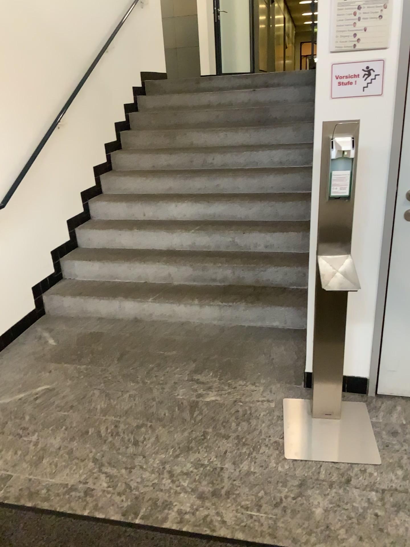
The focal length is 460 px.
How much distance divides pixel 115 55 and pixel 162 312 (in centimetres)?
288

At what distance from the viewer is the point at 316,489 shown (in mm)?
1788

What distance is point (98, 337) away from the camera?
118 inches

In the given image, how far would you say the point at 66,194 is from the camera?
3.64 metres

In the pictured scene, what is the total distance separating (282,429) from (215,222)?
194 centimetres

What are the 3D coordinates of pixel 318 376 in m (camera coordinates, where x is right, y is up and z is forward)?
(0.57, -0.54, 2.26)

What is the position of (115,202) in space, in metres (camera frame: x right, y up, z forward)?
(-0.78, 0.57, 3.99)

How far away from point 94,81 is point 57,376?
8.98 feet

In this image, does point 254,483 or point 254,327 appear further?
point 254,327

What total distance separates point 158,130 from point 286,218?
2006 millimetres

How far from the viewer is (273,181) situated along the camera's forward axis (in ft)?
12.7

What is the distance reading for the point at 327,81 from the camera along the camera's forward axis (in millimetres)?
1838

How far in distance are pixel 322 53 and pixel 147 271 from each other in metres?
2.02

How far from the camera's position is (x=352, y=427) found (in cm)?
209

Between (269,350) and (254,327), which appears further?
(254,327)

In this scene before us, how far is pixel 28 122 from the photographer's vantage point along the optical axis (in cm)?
310

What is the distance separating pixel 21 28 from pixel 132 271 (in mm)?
1783

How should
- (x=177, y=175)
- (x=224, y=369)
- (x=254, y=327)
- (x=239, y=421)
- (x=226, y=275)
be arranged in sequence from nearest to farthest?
(x=239, y=421), (x=224, y=369), (x=254, y=327), (x=226, y=275), (x=177, y=175)

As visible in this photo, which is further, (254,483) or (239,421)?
(239,421)

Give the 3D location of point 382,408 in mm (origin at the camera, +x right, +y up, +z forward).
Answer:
(859, -677, 2195)

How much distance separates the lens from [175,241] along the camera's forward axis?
3566 millimetres

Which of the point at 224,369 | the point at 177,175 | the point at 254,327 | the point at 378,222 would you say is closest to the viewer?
the point at 378,222

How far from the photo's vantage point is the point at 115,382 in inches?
99.3
